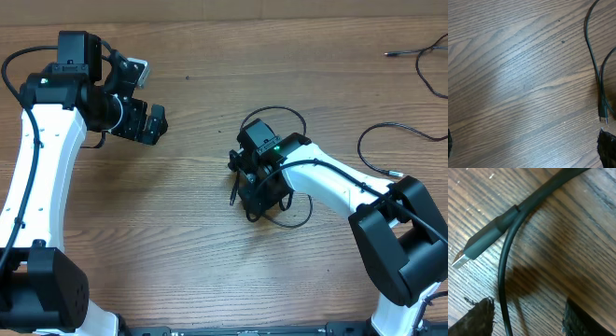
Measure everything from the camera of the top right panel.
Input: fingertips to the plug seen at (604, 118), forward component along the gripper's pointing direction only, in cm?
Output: 17.6 centimeters
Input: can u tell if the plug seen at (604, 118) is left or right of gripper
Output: right
